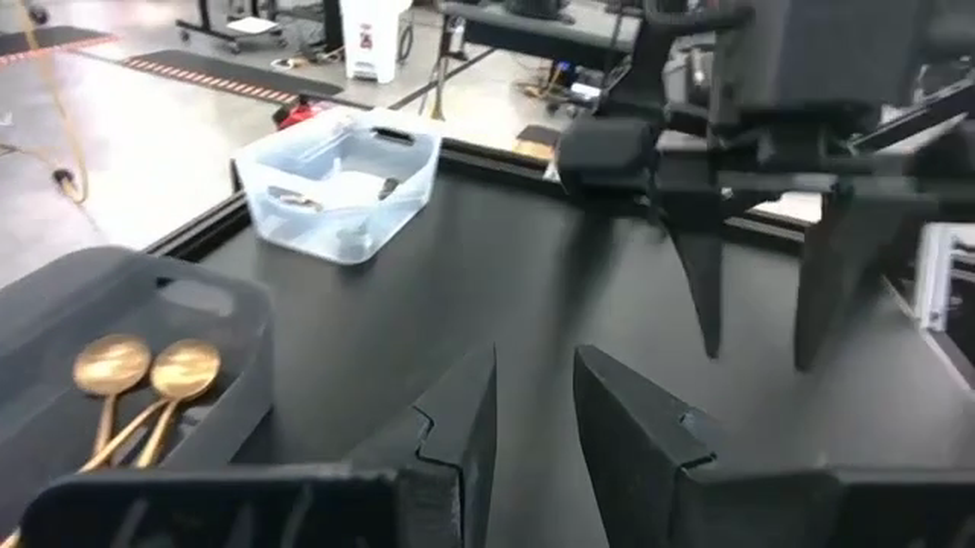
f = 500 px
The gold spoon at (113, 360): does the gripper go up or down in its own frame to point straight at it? down
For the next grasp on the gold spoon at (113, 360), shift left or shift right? left
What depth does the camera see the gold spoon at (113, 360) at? 305 millimeters
